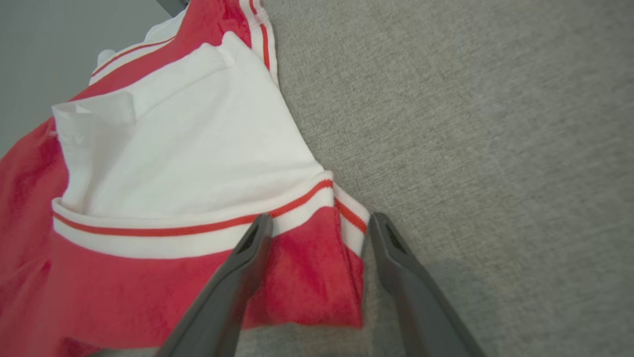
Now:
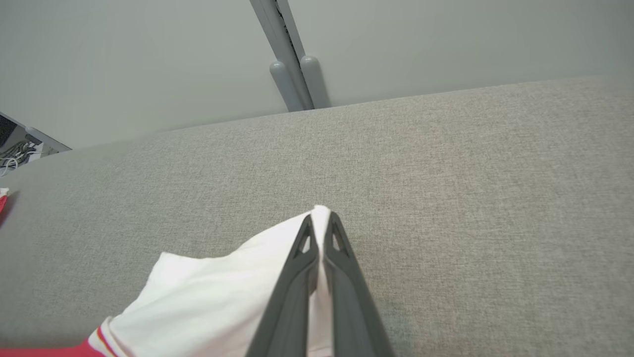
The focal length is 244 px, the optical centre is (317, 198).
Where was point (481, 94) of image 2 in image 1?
out of view
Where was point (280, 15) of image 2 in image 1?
out of view
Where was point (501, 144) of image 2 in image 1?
out of view
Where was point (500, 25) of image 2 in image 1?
out of view
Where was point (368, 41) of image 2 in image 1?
out of view
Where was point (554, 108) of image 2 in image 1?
out of view
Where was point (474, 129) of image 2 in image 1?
out of view
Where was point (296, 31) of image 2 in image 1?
out of view
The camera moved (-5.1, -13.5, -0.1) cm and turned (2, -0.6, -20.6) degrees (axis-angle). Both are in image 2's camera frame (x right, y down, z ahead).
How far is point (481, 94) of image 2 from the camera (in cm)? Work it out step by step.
In image 1: out of view, so can't triangulate
Estimated depth ≈ 20.6 cm
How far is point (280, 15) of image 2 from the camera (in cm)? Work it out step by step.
In image 1: out of view, so can't triangulate
Estimated depth ≈ 44.1 cm
